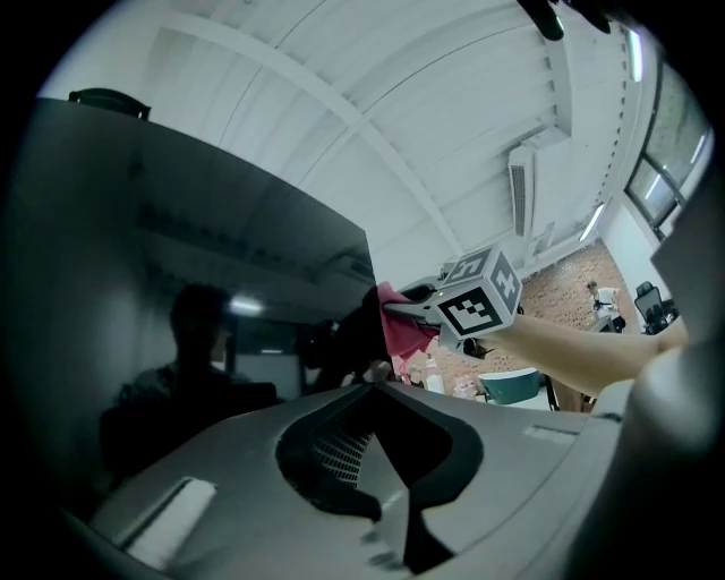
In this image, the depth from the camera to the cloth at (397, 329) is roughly 28 centimeters.
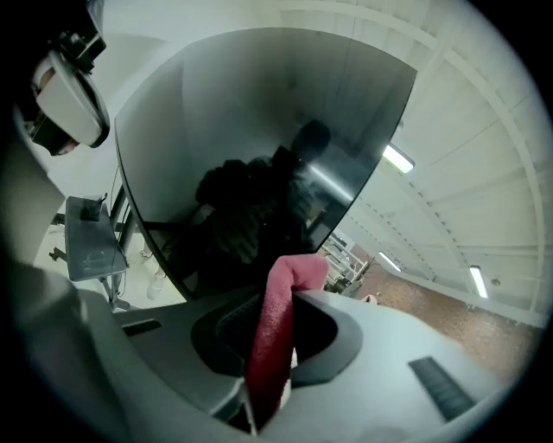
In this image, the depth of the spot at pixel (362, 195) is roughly 272 centimeters.
